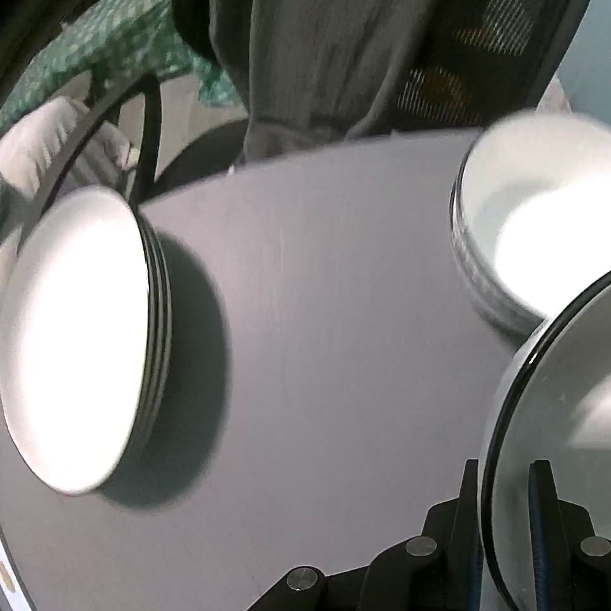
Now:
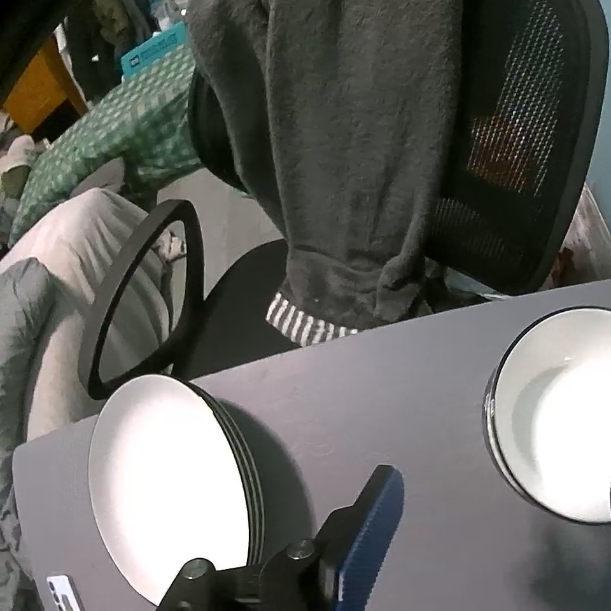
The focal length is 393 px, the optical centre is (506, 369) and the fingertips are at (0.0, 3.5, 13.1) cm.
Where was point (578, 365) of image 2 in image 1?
[556, 186]
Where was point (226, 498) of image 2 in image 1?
[133, 327]
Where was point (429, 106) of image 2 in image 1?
out of view
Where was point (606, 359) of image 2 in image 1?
[589, 179]
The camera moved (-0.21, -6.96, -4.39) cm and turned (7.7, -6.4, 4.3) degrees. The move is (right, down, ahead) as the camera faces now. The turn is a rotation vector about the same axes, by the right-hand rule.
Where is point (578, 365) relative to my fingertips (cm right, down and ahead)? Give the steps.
Match in image 1: (556, 186)
Lens distortion: too large to triangulate
Depth ≈ 22.8 cm
Right of the camera = (x - centre x) × depth / focal length = (578 - 506) × 22.8 / 393 = 4.2 cm
Down from the camera = (y - centre y) × depth / focal length = (365 - 369) × 22.8 / 393 = -0.2 cm
Offset = (right, down, depth) - fingertips = (4.2, -0.2, 22.8) - (0.0, 3.5, 13.1) = (4.2, -3.7, 9.7) cm
Between the fingers? no
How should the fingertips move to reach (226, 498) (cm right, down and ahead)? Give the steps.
Match in image 1: (133, 327)
Lens distortion: too large to triangulate
Depth ≈ 19.5 cm
Right of the camera ≈ -18.0 cm
Down from the camera ≈ 8.2 cm
Offset = (right, down, depth) - fingertips = (-18.0, 8.2, 19.5) - (0.0, 3.5, 13.1) = (-18.0, 4.7, 6.4) cm
Between the fingers? no
